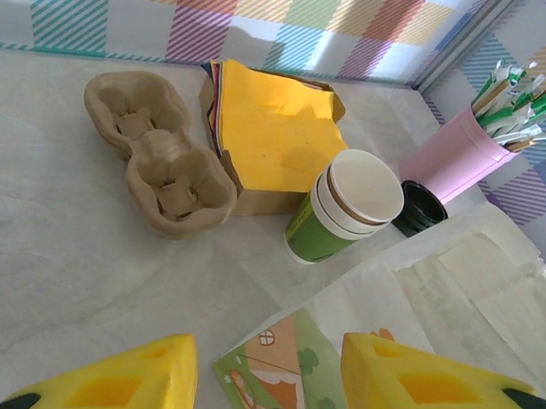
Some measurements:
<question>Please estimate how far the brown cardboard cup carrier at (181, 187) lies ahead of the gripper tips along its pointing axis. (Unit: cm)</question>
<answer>33.8 cm</answer>
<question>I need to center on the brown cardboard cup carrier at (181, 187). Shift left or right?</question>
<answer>left</answer>
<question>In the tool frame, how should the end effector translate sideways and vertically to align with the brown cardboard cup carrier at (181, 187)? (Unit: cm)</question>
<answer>9.9 cm to the left, then 9.4 cm down</answer>
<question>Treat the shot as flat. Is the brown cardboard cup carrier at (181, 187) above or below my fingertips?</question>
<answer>above</answer>
